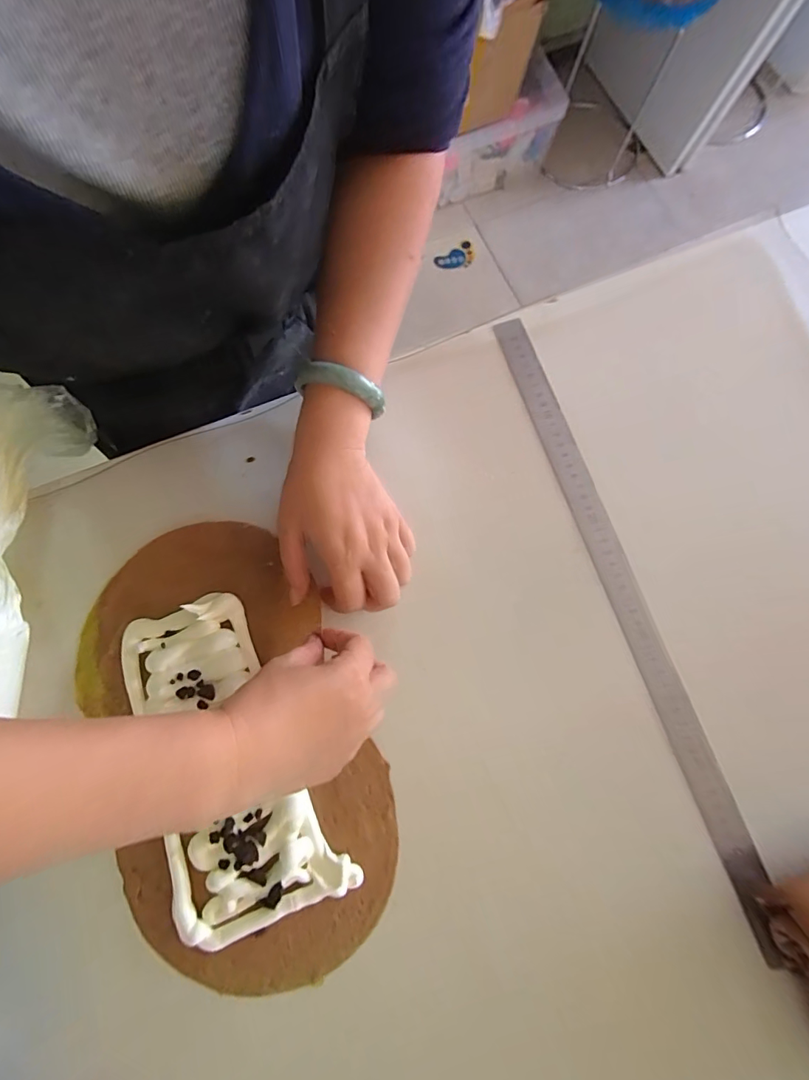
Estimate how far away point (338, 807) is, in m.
0.34
